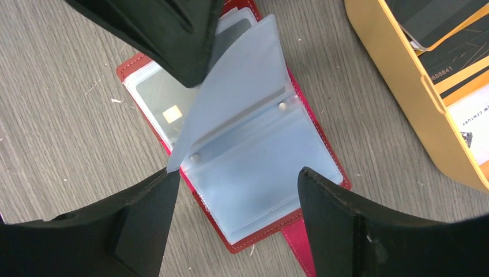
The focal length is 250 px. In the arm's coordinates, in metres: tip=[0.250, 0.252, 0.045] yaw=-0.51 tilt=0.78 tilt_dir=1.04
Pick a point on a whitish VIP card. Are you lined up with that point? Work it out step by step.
Whitish VIP card: at (469, 109)
Spot straight below the gripper: (236, 164)
Offset right in the image ≈ 0.157 m
Offset up in the image ≈ 0.037 m
Image right, in the arm's axes = (cos(yaw), sin(yaw)) = (cos(-0.51), sin(-0.51)) = (0.873, -0.488)
Image up, in the arm's axes = (-sin(yaw), cos(yaw)) = (0.488, 0.873)
Move = offset right × image right + offset up × image up = 0.157 × (0.873, -0.488) + 0.037 × (0.488, 0.873) = (0.155, -0.044) m
New position = tip + move = (0.250, 0.252) + (0.155, -0.044) = (0.405, 0.208) m
Length of the move = √(0.155² + (-0.044)²) = 0.161 m
Lined up (within 0.02 m)? 0.161 ≥ 0.02, so no
